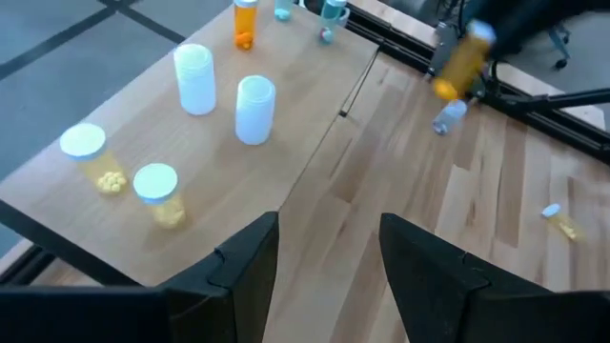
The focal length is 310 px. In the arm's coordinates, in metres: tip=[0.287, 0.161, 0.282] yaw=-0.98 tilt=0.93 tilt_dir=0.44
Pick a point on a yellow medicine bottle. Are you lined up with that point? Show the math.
Yellow medicine bottle: at (83, 137)
Going straight down, the gripper lands at: (267, 327)
Gap right in the image: about -0.145 m
Gap up in the image: about 0.087 m
Image right, in the arm's axes = (cos(yaw), sin(yaw)) = (cos(-0.98), sin(-0.98)) = (0.557, -0.830)
Image up, in the arm's axes = (-sin(yaw), cos(yaw)) = (0.830, 0.557)
Move = gap right * image right + gap up * image up = -0.145 * (0.557, -0.830) + 0.087 * (0.830, 0.557) = (-0.009, 0.169) m
Goal = tip + move = (0.287, 0.161) + (-0.009, 0.169) = (0.278, 0.330) m
Distance to move = sqrt((-0.009)^2 + 0.169^2) = 0.169 m
Lined up (within 0.02 m)? 0.169 >= 0.02, so no
